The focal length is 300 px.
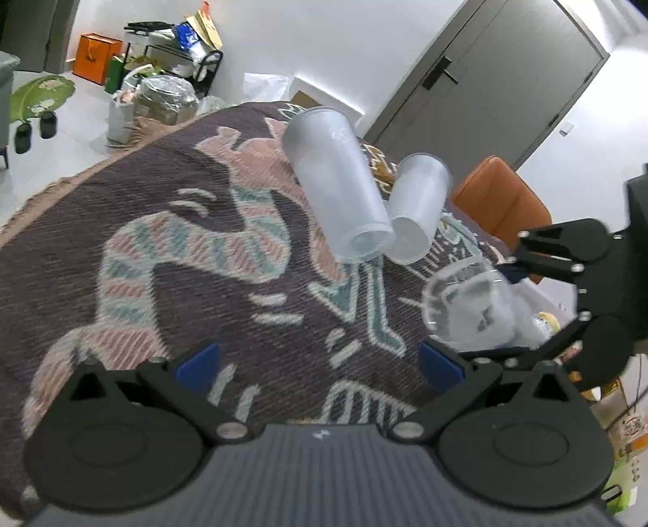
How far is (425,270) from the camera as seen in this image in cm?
34.3

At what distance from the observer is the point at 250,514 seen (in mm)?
36

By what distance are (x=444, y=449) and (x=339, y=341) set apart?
0.537 ft

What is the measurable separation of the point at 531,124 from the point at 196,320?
2.049 m

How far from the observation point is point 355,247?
25.2 cm

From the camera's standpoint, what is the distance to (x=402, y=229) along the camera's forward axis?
0.951ft

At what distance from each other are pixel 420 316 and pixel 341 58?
164.9 centimetres

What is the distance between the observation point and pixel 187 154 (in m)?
0.253

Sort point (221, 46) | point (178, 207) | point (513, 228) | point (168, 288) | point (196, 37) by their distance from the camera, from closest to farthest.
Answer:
1. point (168, 288)
2. point (178, 207)
3. point (513, 228)
4. point (196, 37)
5. point (221, 46)

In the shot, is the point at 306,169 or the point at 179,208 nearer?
the point at 179,208

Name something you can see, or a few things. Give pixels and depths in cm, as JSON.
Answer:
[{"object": "orange chair", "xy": [498, 201], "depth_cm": 80.0}, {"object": "grey door", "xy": [485, 84], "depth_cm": 129.6}, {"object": "patterned cloth", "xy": [181, 251], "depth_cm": 19.0}]

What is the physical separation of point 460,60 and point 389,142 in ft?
2.265

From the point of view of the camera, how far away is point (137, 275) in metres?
0.162

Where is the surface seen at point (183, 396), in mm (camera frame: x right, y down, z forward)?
(-37, 34, 70)

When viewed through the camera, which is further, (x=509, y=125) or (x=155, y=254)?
(x=509, y=125)

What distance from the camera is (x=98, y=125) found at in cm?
121.8

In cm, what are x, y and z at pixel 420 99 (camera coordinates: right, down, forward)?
(57.5, -97.5, 145.6)

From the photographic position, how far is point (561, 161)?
47.09 inches
